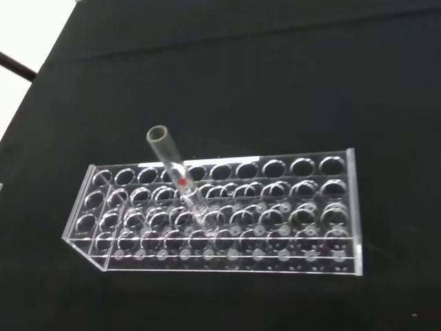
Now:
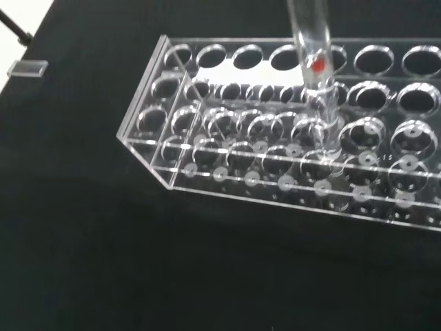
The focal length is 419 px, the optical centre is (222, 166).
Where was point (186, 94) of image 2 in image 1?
[109, 203]
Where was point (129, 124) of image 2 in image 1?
[70, 228]
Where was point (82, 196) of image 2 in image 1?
[36, 286]
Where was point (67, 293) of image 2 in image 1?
out of view
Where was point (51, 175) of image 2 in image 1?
[10, 274]
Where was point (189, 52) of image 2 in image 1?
[110, 174]
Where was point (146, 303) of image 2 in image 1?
out of view
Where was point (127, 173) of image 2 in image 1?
[71, 264]
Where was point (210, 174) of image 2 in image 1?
[133, 256]
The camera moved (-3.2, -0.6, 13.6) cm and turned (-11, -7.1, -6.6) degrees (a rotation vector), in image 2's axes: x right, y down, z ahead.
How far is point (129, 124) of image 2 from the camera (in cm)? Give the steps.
Match in image 1: (70, 228)
Lens distortion: small
With the camera's turn undone = (70, 228) rotated by (11, 7.1, 6.6) degrees = (126, 132)
Parallax in y = 132 − 124 = 8 px, too small to triangulate
Depth ≈ 24.9 cm
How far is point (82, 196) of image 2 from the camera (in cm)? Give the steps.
Match in image 1: (36, 286)
Lens distortion: small
With the camera's turn undone = (36, 286) rotated by (11, 7.1, 6.6) degrees = (93, 182)
Parallax in y = 182 − 196 = -14 px
Pixels from centre = 182 − 166 = 16 px
Depth = (focal length × move down − pixels from centre × move ahead) / parallax = (419 × (-0.6) − 16 × 13.6) / (-14) = (-251.4 − 217.6) / (-14) = -469 / (-14) = 33.5 cm
